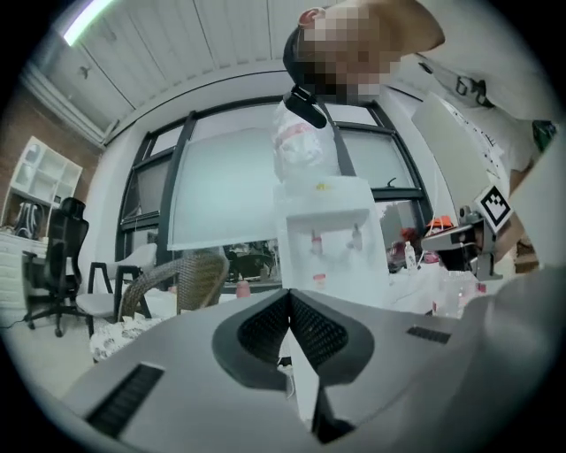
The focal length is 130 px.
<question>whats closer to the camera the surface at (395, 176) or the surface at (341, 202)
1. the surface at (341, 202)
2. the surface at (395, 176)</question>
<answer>1</answer>
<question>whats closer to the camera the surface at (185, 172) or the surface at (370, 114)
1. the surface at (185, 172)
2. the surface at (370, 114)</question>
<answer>1</answer>
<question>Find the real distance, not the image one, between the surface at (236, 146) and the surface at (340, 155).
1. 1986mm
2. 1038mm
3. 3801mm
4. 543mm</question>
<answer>2</answer>
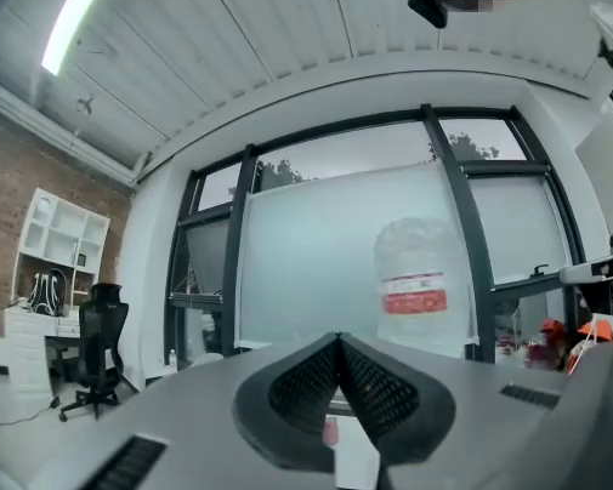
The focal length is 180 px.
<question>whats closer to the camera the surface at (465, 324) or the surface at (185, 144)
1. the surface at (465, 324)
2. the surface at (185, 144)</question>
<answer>1</answer>
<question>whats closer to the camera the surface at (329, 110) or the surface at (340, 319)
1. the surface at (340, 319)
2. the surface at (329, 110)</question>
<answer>1</answer>
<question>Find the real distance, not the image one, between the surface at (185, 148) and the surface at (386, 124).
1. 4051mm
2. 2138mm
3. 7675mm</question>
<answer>2</answer>
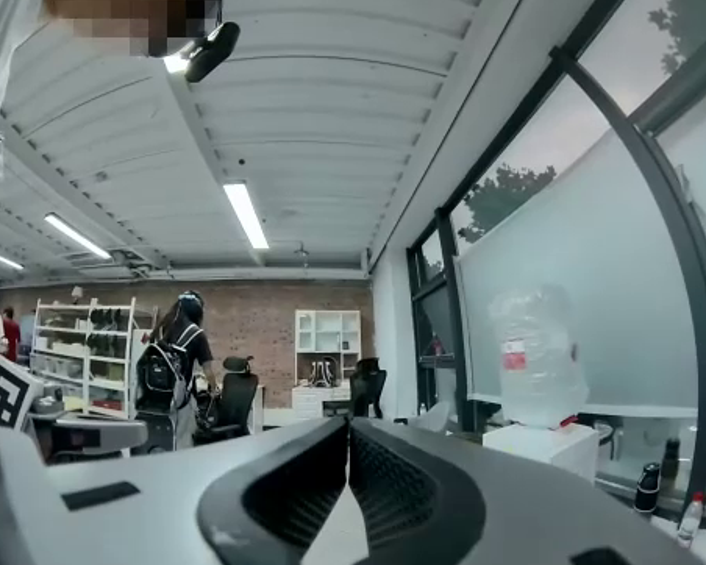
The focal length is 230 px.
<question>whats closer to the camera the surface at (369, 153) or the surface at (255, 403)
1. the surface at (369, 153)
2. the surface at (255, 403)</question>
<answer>1</answer>
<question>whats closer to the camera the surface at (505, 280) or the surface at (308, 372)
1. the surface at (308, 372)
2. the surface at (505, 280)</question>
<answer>2</answer>
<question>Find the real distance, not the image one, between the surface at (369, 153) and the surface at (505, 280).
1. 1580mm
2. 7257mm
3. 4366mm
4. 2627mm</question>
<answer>1</answer>
